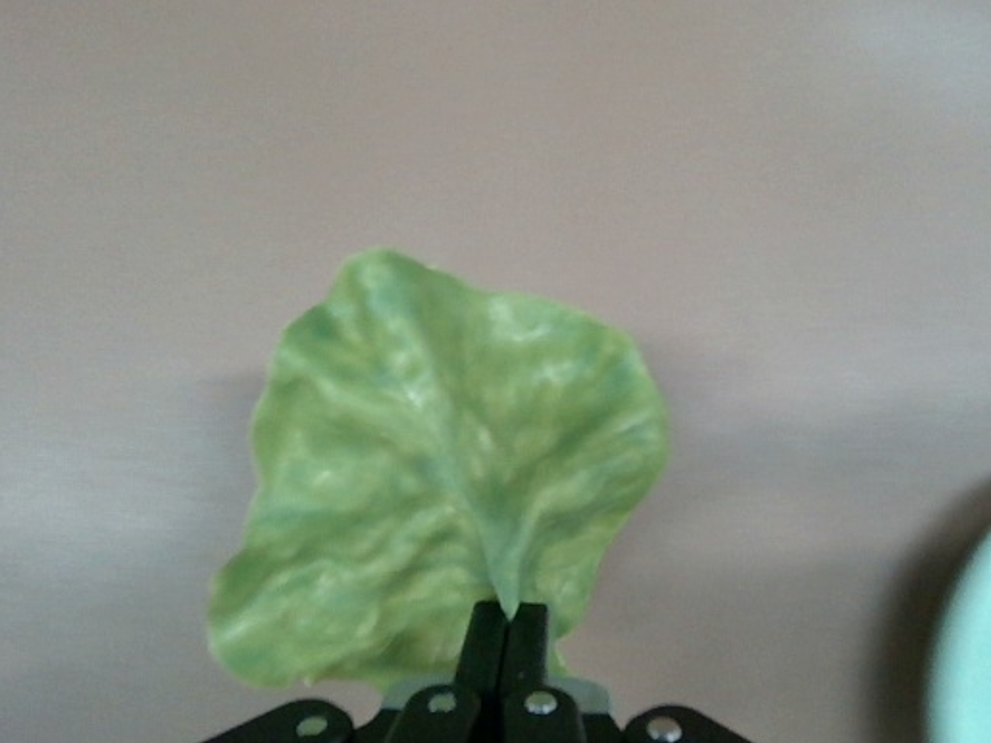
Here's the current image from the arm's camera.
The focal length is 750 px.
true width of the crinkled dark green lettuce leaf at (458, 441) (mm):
82
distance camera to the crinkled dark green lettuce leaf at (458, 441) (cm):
17.0
